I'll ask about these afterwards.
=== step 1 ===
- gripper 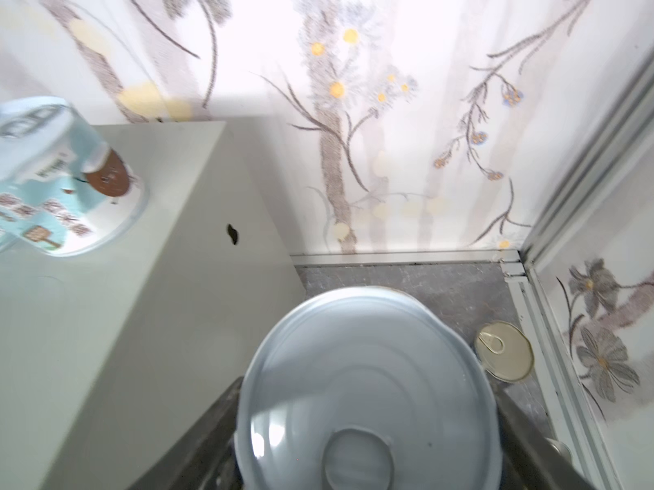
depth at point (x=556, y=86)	31.0 centimetres
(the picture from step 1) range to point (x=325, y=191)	49.1 centimetres
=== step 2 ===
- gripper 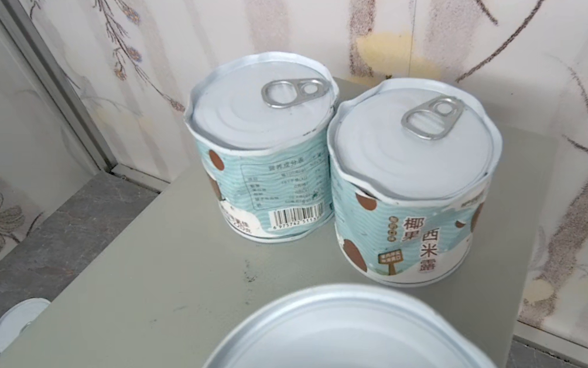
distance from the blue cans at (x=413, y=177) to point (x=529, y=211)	10.0 centimetres
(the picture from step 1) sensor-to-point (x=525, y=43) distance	28.1 centimetres
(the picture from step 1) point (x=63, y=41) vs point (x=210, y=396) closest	point (x=210, y=396)
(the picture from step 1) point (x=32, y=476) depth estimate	14.1 centimetres
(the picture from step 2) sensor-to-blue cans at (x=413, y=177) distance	15.7 centimetres
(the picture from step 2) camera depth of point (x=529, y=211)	20.8 centimetres
